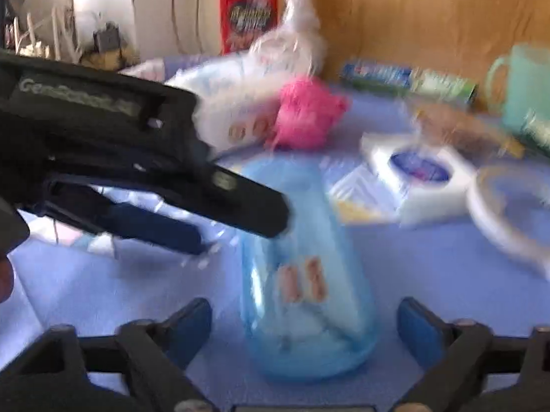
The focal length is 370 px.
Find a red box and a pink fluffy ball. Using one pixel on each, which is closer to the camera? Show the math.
Red box: at (249, 9), depth ≈ 50.3 cm
Pink fluffy ball: at (306, 116), depth ≈ 30.8 cm
Comparison: 30.8 < 50.3
Closer: pink fluffy ball
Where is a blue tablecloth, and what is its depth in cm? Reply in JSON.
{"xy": [512, 320], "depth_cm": 16.3}
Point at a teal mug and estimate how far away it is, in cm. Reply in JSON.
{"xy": [532, 86], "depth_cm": 35.2}
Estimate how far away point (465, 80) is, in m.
0.495
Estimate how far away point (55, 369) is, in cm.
6.9
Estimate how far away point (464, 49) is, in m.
0.474
